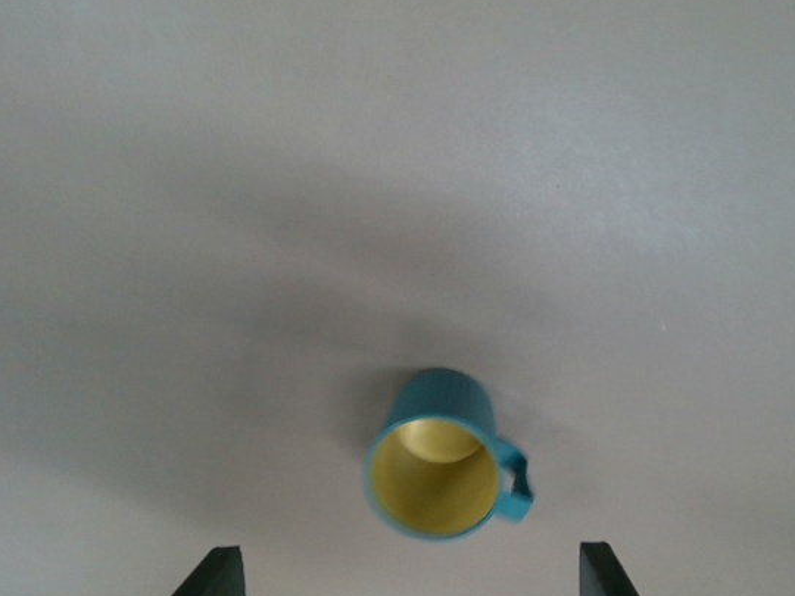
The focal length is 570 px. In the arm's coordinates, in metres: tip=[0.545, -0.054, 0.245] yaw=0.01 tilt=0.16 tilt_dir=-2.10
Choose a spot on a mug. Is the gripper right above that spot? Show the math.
Mug: pixel (437, 458)
Spot straight below the gripper: (459, 344)
Gap right in the image: about -0.015 m
Gap up in the image: about -0.085 m
Image right, in the arm's axes = (cos(yaw), sin(yaw)) = (cos(0.01), sin(0.01)) = (1.000, 0.010)
Image up, in the arm's axes = (-sin(yaw), cos(yaw)) = (-0.010, 1.000)
Move = gap right * image right + gap up * image up = -0.015 * (1.000, 0.010) + (-0.085) * (-0.010, 1.000) = (-0.014, -0.085) m
New position = tip + move = (0.545, -0.054) + (-0.014, -0.085) = (0.531, -0.139) m
Length of the move = sqrt((-0.014)^2 + (-0.085)^2) = 0.086 m
Lined up (within 0.02 m)? 0.086 >= 0.02, so no
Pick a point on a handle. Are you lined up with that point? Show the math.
Handle: pixel (513, 505)
Spot straight below the gripper: (459, 344)
Gap right in the image: about 0.037 m
Gap up in the image: about -0.084 m
Image right, in the arm's axes = (cos(yaw), sin(yaw)) = (cos(0.01), sin(0.01)) = (1.000, 0.010)
Image up, in the arm's axes = (-sin(yaw), cos(yaw)) = (-0.010, 1.000)
Move = gap right * image right + gap up * image up = 0.037 * (1.000, 0.010) + (-0.084) * (-0.010, 1.000) = (0.038, -0.084) m
New position = tip + move = (0.545, -0.054) + (0.038, -0.084) = (0.583, -0.138) m
Length of the move = sqrt(0.038^2 + (-0.084)^2) = 0.092 m
Lined up (within 0.02 m)? 0.092 >= 0.02, so no
